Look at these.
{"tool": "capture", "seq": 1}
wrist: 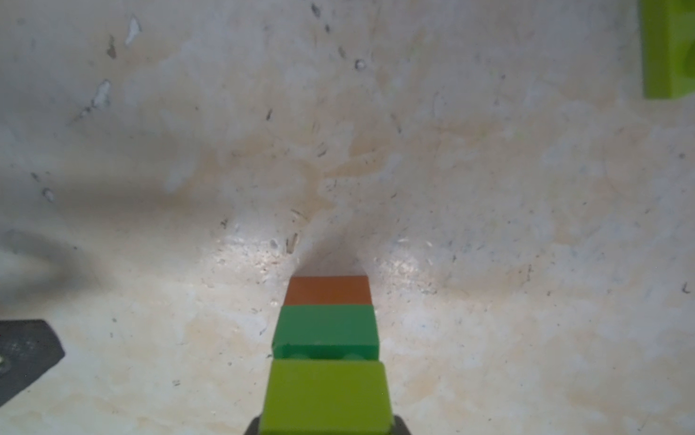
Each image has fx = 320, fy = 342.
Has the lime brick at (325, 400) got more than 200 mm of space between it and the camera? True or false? false
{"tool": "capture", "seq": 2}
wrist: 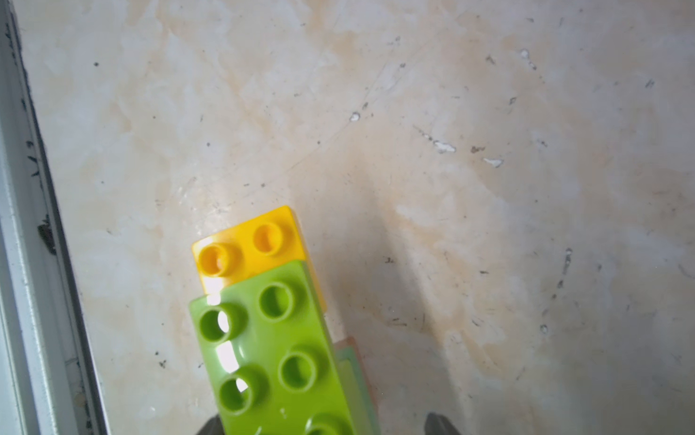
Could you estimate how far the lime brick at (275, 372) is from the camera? The camera depth at the lime brick at (275, 372) is 71 mm.
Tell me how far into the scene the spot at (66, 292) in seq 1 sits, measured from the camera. The image puts the spot at (66, 292) in seq 1 at a depth of 119 mm.
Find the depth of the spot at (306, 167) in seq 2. The distance from the camera to the spot at (306, 167) in seq 2 comes out to 150 mm.
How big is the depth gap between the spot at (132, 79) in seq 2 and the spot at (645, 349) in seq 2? Relative to the spot at (645, 349) in seq 2, the spot at (132, 79) in seq 2 is further back by 33 mm.
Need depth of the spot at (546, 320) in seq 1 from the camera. The spot at (546, 320) in seq 1 appears at a camera distance of 131 mm.
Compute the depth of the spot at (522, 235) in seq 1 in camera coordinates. The image puts the spot at (522, 235) in seq 1 at a depth of 118 mm.
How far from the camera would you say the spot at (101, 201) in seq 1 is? The camera depth at the spot at (101, 201) in seq 1 is 108 mm.
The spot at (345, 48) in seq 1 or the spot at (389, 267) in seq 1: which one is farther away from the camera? For the spot at (345, 48) in seq 1 versus the spot at (389, 267) in seq 1, the deeper object is the spot at (389, 267) in seq 1.
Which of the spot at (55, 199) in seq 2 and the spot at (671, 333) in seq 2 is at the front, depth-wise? Of the two, the spot at (55, 199) in seq 2 and the spot at (671, 333) in seq 2, the one nearest the camera is the spot at (671, 333) in seq 2.
